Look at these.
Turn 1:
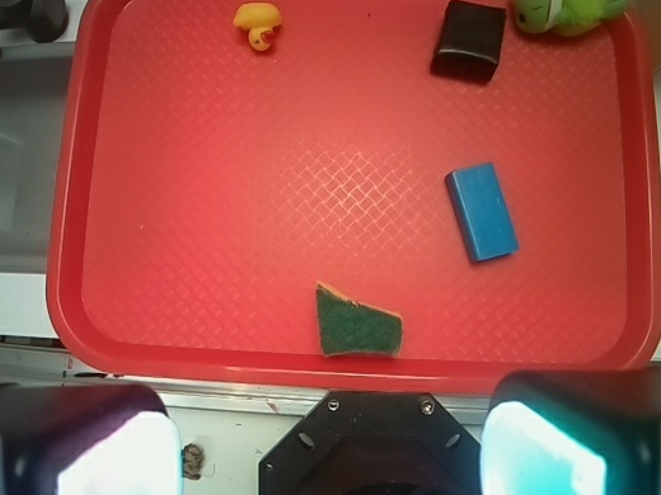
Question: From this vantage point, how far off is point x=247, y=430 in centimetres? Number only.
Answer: 28.1

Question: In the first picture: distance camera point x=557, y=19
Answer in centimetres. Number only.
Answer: 29.8

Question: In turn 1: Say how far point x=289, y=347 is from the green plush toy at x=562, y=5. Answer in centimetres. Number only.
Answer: 31.2

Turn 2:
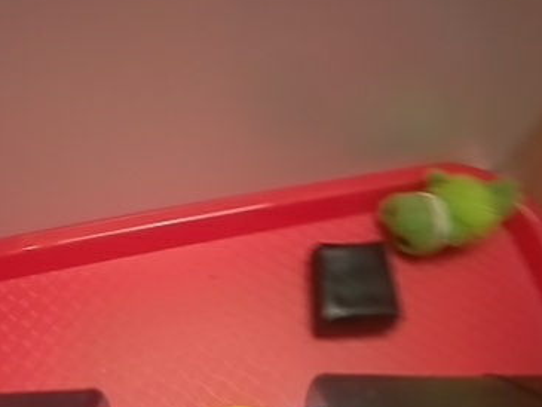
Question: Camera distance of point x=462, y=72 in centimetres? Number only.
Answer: 27.3

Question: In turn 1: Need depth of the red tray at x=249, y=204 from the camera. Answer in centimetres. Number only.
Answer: 30.1

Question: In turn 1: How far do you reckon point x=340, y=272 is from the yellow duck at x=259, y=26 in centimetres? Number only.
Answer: 18.7

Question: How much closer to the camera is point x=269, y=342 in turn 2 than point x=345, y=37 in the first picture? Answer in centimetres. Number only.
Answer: 4.9

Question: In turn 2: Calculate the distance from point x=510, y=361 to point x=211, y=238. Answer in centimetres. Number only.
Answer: 18.3

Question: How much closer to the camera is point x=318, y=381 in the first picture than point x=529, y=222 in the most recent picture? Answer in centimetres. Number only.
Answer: 4.7

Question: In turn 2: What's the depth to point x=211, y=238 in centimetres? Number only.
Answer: 29.5

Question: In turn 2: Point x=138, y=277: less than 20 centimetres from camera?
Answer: no

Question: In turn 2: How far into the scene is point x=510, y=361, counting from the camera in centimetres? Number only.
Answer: 28.4

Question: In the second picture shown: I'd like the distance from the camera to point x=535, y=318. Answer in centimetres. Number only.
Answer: 30.1

